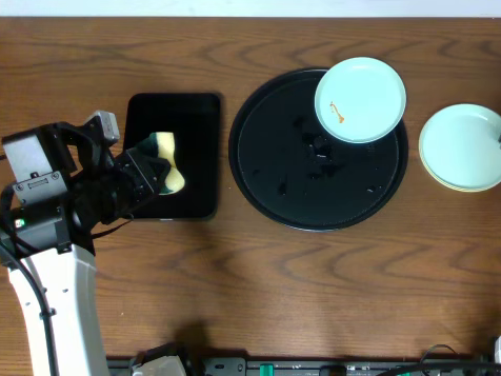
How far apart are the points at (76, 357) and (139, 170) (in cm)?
25.1
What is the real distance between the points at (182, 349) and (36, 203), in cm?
35.4
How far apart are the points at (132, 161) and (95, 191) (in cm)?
5.9
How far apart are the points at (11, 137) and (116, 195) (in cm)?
13.3
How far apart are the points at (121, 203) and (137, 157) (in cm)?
6.1
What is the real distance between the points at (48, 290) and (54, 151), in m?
0.165
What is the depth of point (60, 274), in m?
0.437
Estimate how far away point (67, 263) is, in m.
0.441
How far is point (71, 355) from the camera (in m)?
0.411
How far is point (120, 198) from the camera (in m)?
0.592
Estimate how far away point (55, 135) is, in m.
0.527
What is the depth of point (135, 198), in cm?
61.7
